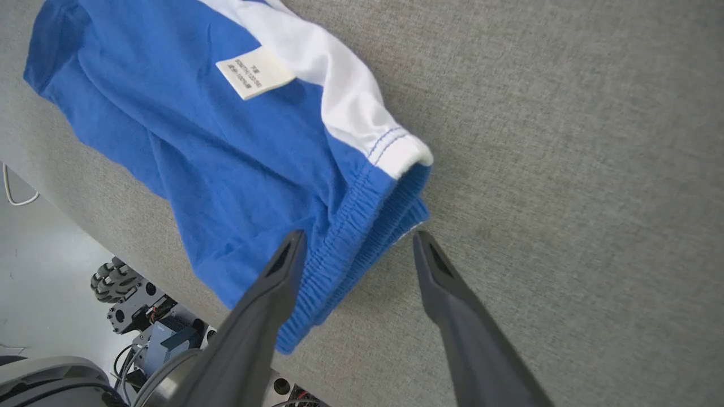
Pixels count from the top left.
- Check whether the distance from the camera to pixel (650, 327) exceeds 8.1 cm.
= Yes
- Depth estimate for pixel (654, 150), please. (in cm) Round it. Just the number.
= 12
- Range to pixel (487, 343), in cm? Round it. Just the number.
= 6
